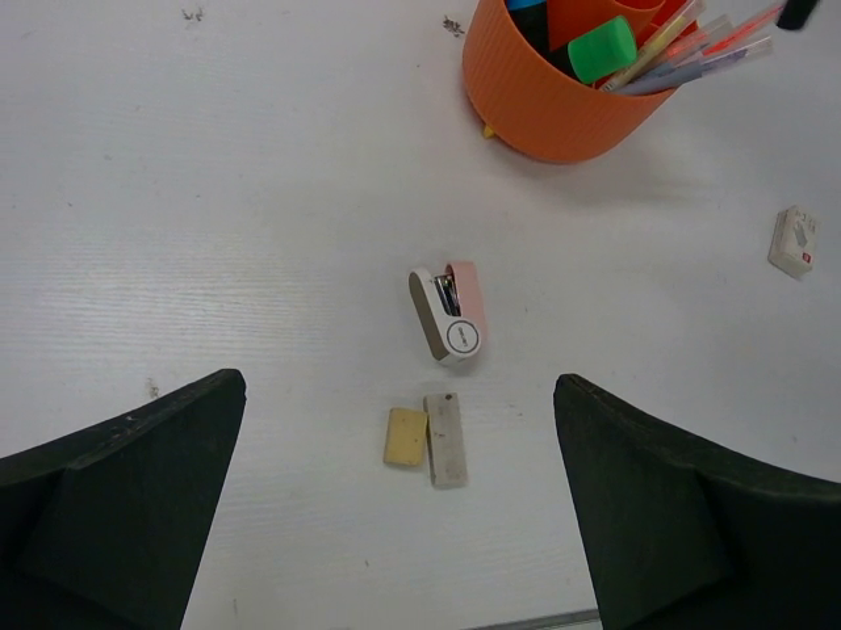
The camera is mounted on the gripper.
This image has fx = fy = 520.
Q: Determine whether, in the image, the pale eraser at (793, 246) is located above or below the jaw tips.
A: above
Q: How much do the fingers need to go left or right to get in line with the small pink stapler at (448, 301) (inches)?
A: right 1.0 in
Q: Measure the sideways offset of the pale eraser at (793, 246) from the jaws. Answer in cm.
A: right 31.6 cm
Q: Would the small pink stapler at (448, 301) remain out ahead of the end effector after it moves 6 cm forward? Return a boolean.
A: true
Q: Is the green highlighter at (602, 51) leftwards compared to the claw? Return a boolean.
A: false
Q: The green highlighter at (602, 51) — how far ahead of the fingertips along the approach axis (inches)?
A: about 8.5 in
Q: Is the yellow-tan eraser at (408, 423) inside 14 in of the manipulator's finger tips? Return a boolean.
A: true
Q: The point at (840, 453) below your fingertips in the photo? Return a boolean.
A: true
